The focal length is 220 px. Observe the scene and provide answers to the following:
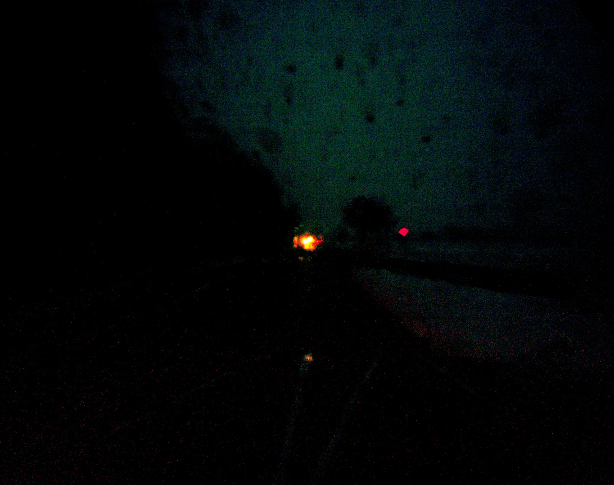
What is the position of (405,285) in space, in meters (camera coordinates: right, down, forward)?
(3.16, 1.32, 7.04)

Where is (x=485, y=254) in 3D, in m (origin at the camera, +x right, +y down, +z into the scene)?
(12.79, 0.73, 15.57)

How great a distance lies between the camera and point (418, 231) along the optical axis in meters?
18.4

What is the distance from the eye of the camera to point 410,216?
61.4ft

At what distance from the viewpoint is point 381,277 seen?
868cm

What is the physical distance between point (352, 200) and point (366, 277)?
108 ft

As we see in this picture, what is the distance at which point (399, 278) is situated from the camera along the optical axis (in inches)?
329

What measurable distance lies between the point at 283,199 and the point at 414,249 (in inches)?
1254

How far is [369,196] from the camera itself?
34.0 m

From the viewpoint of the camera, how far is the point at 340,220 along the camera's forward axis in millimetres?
44791

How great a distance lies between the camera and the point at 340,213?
46.4 m

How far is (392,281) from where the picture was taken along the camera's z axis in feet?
25.7

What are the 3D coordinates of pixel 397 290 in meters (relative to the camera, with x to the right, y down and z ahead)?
(2.65, 1.35, 6.36)

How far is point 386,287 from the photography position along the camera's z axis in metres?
6.97
